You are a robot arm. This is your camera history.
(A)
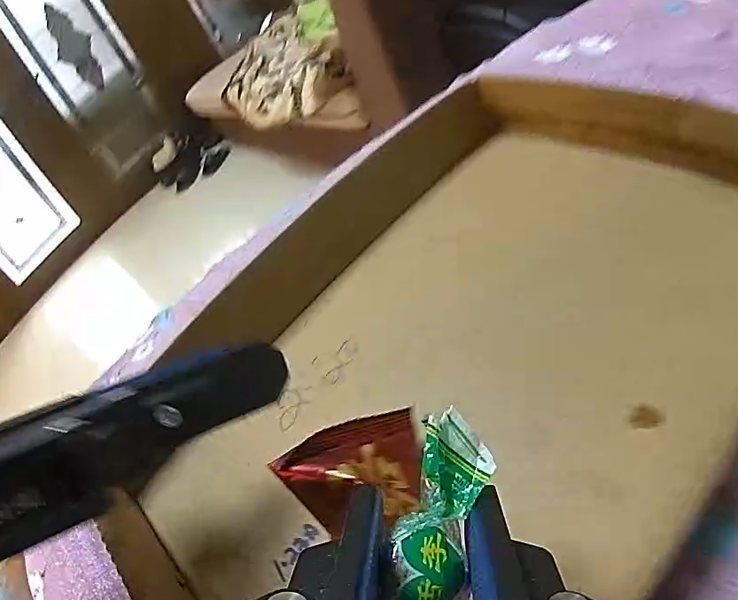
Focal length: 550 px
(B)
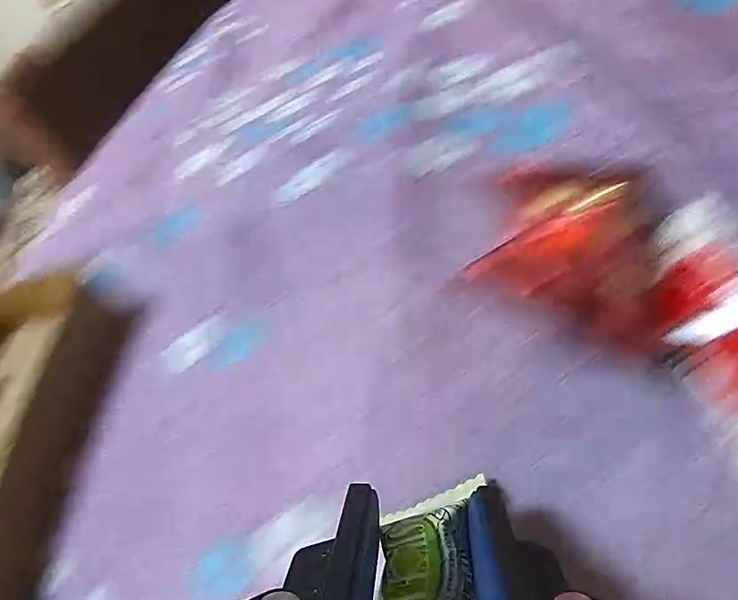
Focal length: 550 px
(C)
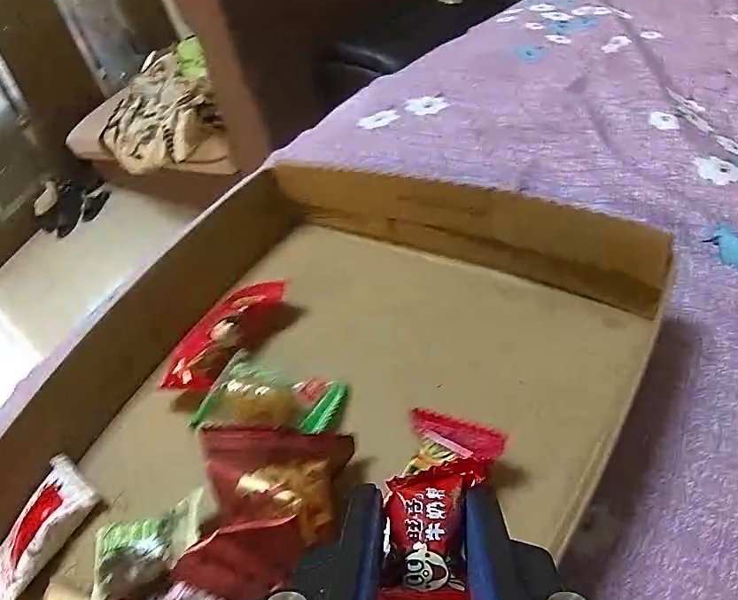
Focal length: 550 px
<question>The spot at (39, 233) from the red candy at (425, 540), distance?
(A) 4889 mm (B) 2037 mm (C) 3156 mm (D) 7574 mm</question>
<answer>C</answer>
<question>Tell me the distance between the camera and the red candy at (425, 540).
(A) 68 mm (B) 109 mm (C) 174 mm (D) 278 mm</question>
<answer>B</answer>
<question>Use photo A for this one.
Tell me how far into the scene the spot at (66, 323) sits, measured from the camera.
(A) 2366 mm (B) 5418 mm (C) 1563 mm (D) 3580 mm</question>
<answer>A</answer>
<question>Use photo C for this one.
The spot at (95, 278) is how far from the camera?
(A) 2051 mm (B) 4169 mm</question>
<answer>A</answer>
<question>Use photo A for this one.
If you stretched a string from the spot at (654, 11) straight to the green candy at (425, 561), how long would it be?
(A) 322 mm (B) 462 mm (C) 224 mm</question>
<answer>B</answer>
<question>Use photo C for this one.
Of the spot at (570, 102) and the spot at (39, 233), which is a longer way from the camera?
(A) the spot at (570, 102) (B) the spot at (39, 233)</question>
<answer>B</answer>
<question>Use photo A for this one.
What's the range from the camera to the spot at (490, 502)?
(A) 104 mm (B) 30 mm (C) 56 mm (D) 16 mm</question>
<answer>A</answer>
